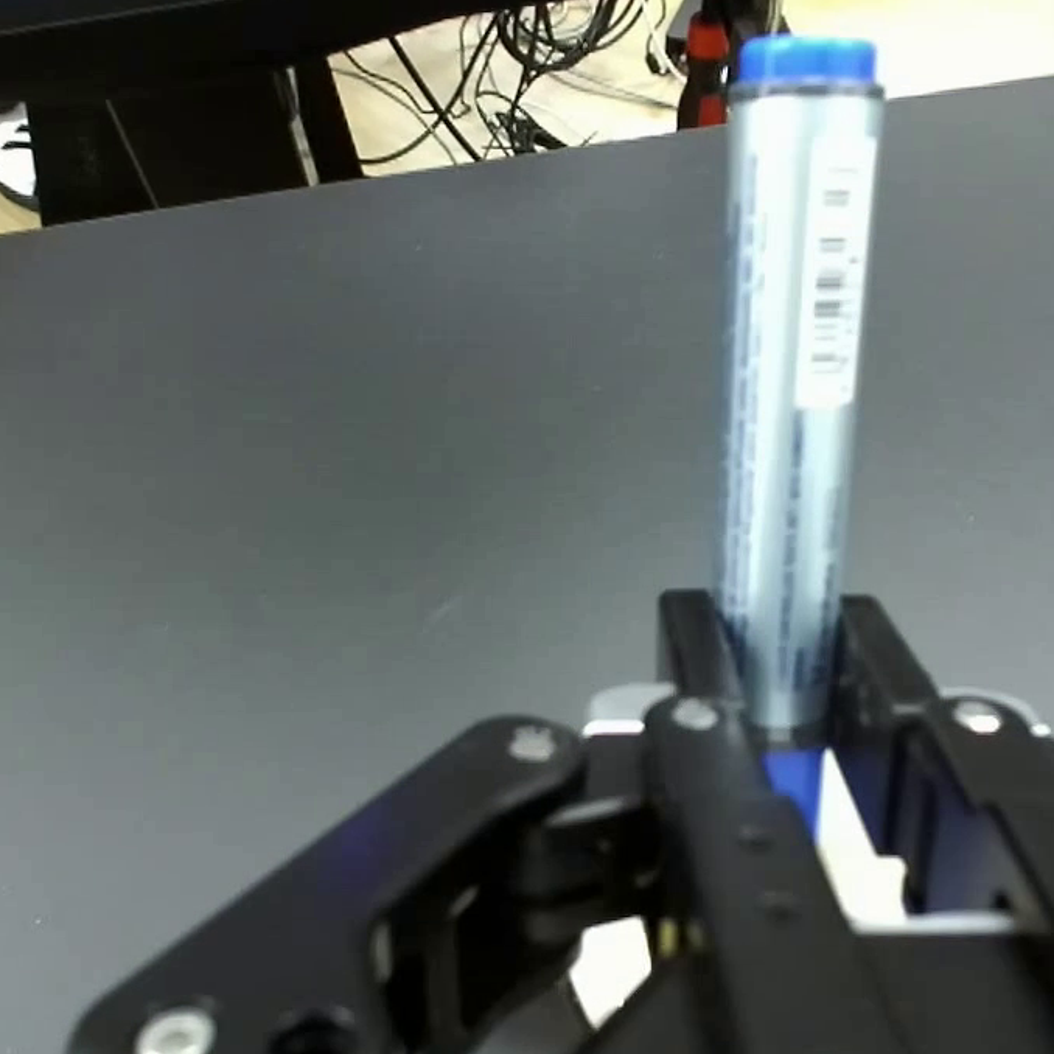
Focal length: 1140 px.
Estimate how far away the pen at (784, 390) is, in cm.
15.0
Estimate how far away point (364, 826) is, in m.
0.11
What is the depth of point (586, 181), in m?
0.42
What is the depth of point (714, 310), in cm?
38.4
